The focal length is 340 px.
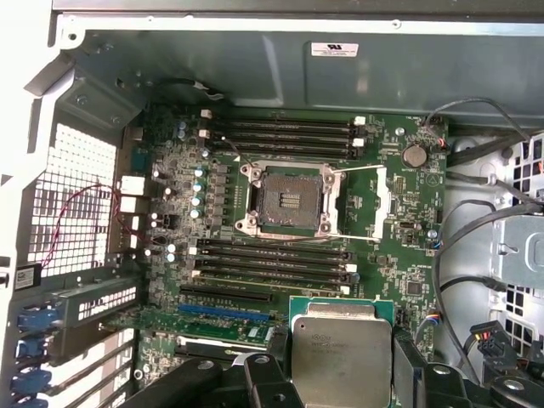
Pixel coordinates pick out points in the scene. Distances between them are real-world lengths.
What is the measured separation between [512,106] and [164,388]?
0.335 m

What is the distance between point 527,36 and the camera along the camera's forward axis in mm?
172

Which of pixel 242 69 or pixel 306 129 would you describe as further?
pixel 306 129

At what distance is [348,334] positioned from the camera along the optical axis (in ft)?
0.483

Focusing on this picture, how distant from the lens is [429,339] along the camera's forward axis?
1.000 ft

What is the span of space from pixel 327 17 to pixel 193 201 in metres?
0.212

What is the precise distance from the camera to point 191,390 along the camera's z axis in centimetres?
9.5

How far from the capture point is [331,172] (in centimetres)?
32.0

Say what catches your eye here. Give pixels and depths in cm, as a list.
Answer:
- cpu [340, 352]: 14.6 cm

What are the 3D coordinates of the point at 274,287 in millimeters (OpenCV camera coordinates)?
(4, 75, 327)

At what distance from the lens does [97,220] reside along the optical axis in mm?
295

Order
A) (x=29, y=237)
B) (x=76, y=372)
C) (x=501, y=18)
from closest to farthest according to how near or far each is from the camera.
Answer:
(x=501, y=18), (x=29, y=237), (x=76, y=372)

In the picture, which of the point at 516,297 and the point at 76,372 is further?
the point at 516,297

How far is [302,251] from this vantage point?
0.322 metres

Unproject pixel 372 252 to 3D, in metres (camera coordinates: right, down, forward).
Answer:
(0.096, 0.039, 0.317)

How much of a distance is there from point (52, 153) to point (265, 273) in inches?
7.92

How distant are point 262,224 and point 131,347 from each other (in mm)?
178

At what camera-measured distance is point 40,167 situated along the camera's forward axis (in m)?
0.212
